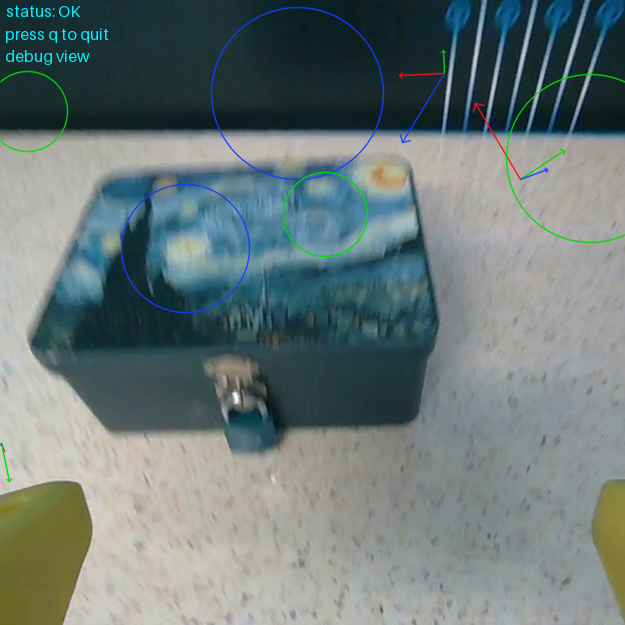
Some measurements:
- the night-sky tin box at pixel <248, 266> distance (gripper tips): 6.2 inches
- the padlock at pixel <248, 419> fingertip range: 6.0 inches
